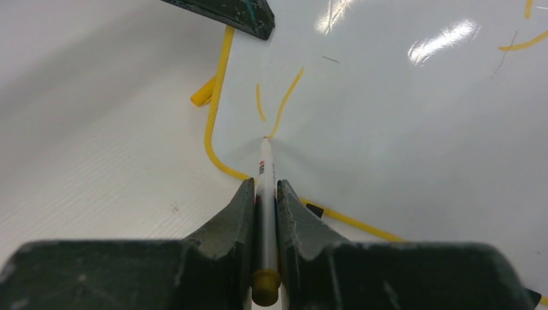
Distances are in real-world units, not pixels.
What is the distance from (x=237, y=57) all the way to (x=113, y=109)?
144 mm

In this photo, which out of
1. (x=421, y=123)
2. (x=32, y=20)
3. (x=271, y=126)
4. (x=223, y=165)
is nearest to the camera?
(x=421, y=123)

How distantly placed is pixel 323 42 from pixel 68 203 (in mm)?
225

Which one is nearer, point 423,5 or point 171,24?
point 423,5

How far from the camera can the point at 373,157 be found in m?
0.204

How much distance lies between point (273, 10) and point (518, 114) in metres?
0.153

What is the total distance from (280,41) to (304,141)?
6.9 centimetres

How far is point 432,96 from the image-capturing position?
17.9cm

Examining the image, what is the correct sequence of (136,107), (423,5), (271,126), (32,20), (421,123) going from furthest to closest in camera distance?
(32,20) → (136,107) → (271,126) → (421,123) → (423,5)

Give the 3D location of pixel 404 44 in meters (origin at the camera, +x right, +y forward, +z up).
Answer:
(0.075, 0.173, 0.063)

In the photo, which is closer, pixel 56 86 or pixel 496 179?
pixel 496 179

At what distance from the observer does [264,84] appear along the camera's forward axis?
0.673 ft

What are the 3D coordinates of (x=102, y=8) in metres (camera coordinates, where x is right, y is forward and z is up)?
(-0.189, 0.328, 0.161)

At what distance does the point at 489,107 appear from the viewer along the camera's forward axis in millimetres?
173

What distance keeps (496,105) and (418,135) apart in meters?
0.043

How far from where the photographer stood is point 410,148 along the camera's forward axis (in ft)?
0.638

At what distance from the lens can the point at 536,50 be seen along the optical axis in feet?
0.515

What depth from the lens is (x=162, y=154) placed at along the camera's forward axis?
26.1cm

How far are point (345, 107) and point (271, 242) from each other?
12.2 centimetres

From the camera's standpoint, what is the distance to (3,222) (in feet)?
0.737

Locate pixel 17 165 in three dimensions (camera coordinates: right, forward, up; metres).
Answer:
(-0.210, 0.244, -0.009)

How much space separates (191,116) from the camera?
281mm
